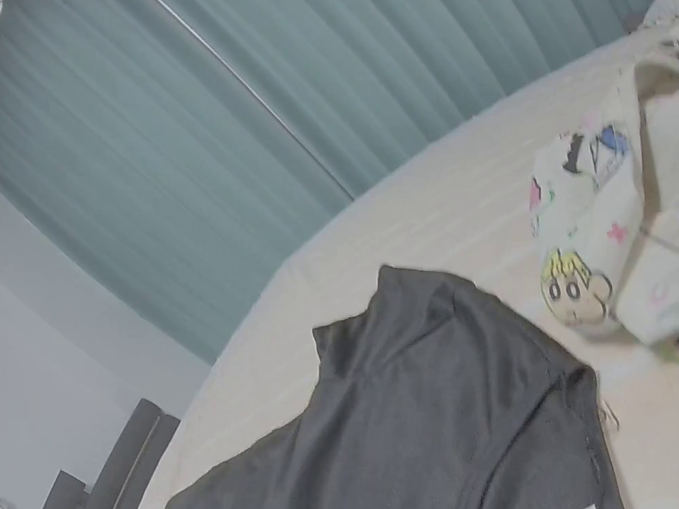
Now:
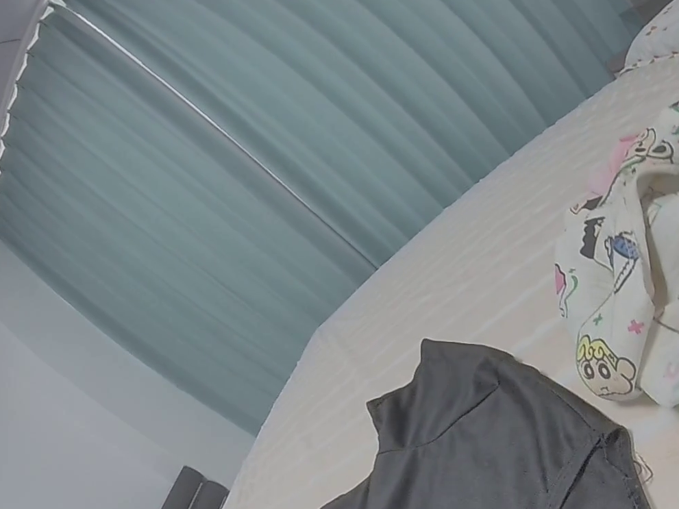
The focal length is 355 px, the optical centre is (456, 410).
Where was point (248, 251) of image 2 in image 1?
[222, 175]
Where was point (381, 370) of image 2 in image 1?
[339, 299]
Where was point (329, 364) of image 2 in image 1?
[291, 294]
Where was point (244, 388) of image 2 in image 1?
[209, 320]
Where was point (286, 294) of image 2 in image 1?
[258, 223]
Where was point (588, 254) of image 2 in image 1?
[571, 168]
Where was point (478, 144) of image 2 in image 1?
[478, 85]
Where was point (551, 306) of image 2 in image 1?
[525, 234]
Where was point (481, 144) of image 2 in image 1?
[481, 86]
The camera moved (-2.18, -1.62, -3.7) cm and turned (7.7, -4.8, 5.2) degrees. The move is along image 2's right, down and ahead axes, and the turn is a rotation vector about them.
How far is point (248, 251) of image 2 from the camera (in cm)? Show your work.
Match in image 1: (222, 175)
Lens distortion: too large to triangulate
Estimated depth ≈ 154.4 cm
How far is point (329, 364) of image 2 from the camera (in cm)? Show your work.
Match in image 1: (291, 294)
Lens distortion: too large to triangulate
Estimated depth ≈ 86.6 cm
